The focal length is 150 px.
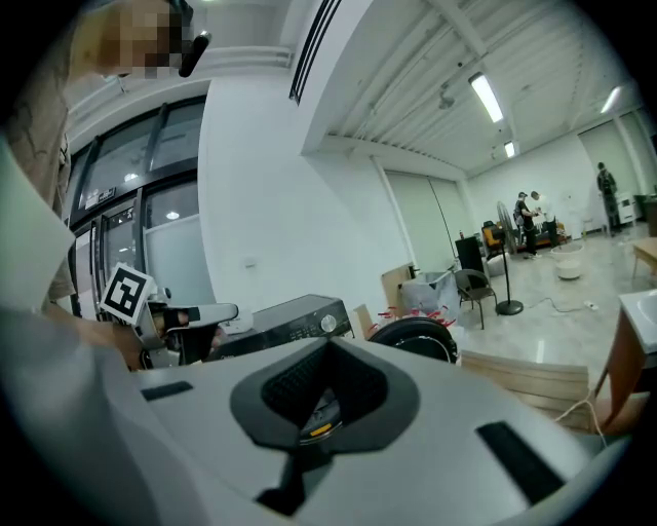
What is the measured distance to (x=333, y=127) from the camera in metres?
1.629

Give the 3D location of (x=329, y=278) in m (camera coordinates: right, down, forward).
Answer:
(0.020, 0.172, 1.526)

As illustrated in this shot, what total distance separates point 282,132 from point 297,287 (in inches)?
75.33

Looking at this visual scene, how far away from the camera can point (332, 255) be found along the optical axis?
1573mm

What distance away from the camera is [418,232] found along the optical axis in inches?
97.44

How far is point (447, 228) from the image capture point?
115.62 inches

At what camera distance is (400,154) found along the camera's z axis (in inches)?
92.41

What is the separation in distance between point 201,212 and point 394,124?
268.3 centimetres

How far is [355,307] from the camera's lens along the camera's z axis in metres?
1.588

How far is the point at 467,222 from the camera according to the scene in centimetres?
352.2

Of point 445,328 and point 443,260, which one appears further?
point 443,260

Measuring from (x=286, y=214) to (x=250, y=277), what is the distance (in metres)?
0.696

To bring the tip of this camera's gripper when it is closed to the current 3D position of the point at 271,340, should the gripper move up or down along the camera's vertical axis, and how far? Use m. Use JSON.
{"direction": "down", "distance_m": 0.217}

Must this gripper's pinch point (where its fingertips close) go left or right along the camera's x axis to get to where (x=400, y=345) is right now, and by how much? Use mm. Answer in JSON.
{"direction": "right", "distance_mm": 291}

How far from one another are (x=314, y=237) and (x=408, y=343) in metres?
1.238

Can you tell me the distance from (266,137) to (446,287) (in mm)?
2699

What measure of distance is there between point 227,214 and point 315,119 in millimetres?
1259

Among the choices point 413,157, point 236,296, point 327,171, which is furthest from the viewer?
point 413,157

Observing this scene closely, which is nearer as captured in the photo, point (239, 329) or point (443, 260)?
point (239, 329)

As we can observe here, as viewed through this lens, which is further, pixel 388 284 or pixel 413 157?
pixel 413 157

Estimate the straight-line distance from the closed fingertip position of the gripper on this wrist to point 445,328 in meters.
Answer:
0.694

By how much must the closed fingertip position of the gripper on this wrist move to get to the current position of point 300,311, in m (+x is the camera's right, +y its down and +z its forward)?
(-0.102, 0.151, 0.500)

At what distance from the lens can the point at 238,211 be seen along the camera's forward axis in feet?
4.242

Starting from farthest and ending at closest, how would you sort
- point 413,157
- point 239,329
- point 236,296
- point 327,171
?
point 413,157 → point 327,171 → point 236,296 → point 239,329

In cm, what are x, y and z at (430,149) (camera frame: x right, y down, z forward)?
(214.1, -232.0, 241.5)

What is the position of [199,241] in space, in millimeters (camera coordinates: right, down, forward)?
(-1394, -216, 1403)

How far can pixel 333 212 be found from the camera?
1.658 m
